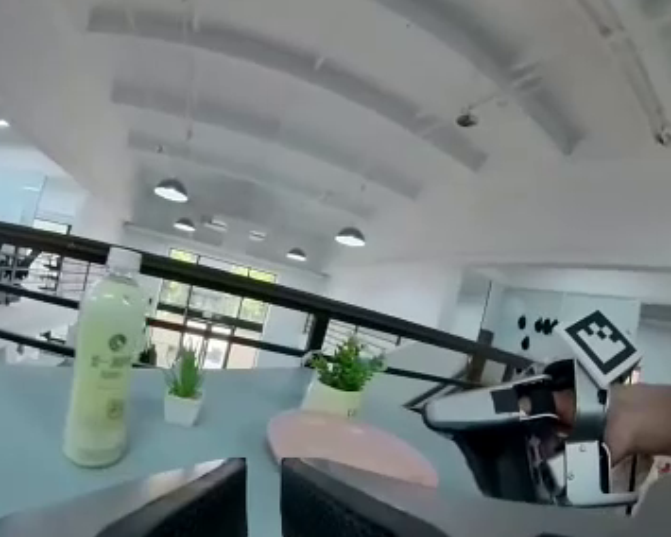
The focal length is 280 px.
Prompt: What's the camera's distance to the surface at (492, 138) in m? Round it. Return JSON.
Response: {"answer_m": 3.8}

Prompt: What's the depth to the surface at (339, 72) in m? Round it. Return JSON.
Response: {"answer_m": 3.3}

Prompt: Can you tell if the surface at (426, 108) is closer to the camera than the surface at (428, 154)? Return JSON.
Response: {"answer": true}

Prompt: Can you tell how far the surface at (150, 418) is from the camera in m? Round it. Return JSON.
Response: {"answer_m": 0.3}

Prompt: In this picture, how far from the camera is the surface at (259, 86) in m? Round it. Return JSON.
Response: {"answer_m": 3.6}

